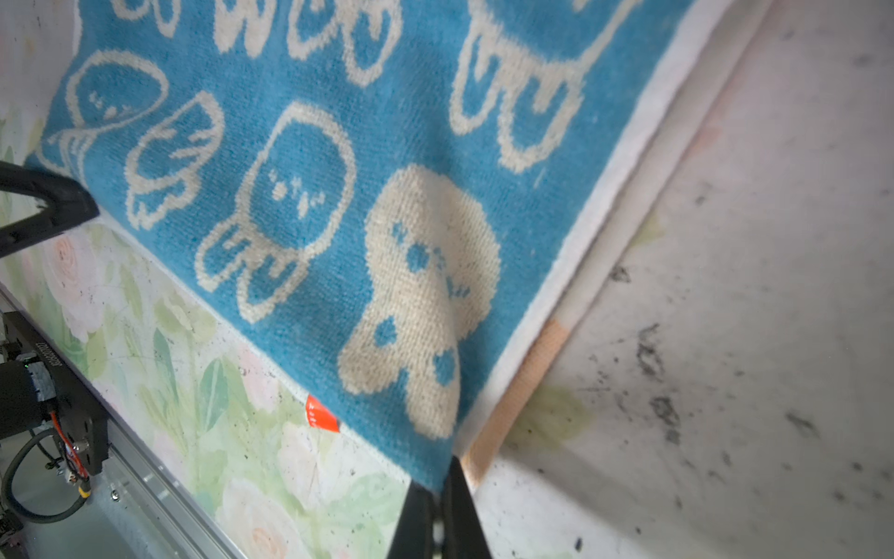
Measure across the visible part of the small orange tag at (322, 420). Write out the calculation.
Actual span ~ 1.7 cm
Opposite edges: (306, 404), (333, 431)
Apparent span = sqrt((333 - 306)**2 + (431 - 404)**2) = 38 px
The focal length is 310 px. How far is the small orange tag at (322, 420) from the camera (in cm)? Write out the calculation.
Depth = focal length * actual span / apparent span = 310 * 1.7 / 38 = 13.9 cm
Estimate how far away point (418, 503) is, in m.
0.07
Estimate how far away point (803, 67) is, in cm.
6.6
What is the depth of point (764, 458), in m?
0.08
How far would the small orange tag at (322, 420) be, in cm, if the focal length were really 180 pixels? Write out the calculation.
Depth = focal length * actual span / apparent span = 180 * 1.7 / 38 = 8.1 cm
